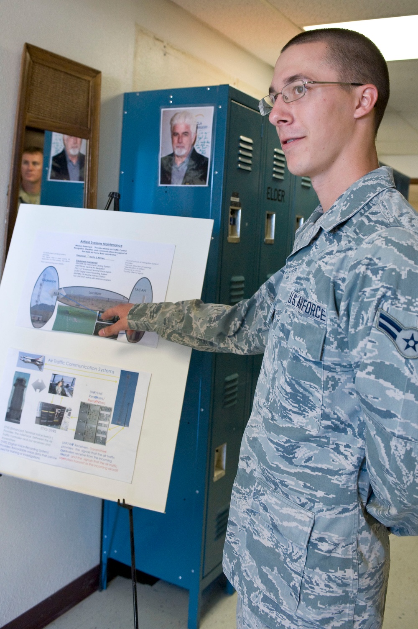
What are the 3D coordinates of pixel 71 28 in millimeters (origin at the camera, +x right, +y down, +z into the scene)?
(-516, -1073, 2016)

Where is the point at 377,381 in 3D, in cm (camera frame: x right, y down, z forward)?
(28, 11, 88)

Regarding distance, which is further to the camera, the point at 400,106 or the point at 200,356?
the point at 400,106

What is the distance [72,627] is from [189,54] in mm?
2674

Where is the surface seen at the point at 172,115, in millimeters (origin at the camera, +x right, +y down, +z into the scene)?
(-143, -785, 2117)

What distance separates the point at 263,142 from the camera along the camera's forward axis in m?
2.28

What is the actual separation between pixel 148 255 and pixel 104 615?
5.13ft

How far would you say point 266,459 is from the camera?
1.12 metres

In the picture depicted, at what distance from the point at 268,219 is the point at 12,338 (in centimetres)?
128

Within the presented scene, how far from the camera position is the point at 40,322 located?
167 cm

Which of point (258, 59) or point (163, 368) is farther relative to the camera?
point (258, 59)

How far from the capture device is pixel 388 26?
271 cm

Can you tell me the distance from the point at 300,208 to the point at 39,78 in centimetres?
138

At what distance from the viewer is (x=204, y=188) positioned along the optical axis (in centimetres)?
208

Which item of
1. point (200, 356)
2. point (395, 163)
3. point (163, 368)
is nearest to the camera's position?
point (163, 368)

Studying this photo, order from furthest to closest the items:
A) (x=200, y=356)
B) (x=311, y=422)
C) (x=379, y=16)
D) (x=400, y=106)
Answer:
(x=400, y=106) → (x=379, y=16) → (x=200, y=356) → (x=311, y=422)

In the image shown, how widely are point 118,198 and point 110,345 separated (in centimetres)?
56

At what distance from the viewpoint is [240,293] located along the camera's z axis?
2.26 metres

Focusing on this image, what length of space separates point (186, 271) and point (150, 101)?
0.95 metres

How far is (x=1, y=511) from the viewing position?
6.34 ft

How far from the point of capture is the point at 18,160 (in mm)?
1835

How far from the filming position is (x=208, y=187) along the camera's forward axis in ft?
6.79

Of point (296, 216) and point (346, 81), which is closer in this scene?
point (346, 81)
